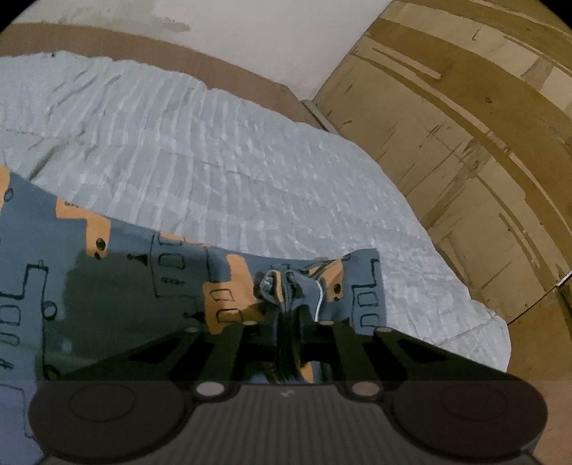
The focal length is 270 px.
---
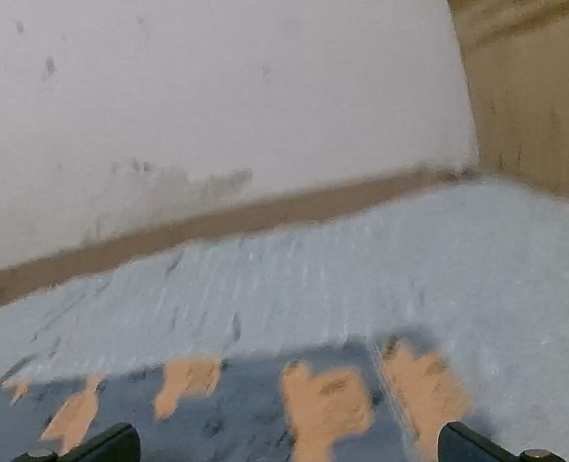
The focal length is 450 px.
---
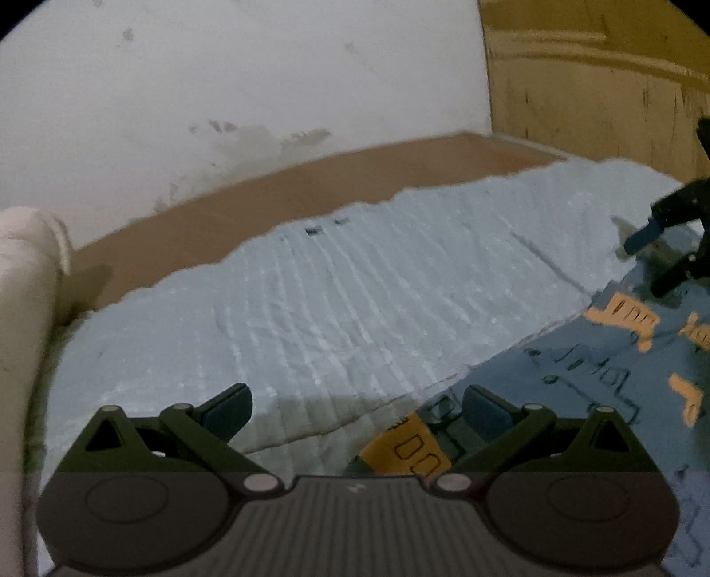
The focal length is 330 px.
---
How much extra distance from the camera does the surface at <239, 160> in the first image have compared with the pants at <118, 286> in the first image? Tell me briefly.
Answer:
About 0.164m further away.
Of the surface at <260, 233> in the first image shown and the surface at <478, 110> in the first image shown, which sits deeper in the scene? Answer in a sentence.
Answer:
It would be the surface at <478, 110> in the first image shown.
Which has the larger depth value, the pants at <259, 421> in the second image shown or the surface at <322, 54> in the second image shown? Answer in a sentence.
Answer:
That's the surface at <322, 54> in the second image shown.
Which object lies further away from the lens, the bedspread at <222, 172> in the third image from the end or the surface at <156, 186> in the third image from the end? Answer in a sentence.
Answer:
The bedspread at <222, 172> in the third image from the end is further away.
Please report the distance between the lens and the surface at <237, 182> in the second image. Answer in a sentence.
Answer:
It's about 1.500m away.
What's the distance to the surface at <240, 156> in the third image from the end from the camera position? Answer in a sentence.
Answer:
Its depth is about 0.300m.
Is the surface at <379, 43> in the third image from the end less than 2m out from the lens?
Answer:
yes
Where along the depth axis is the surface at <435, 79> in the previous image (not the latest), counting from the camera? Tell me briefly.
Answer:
Maybe 1.341m.
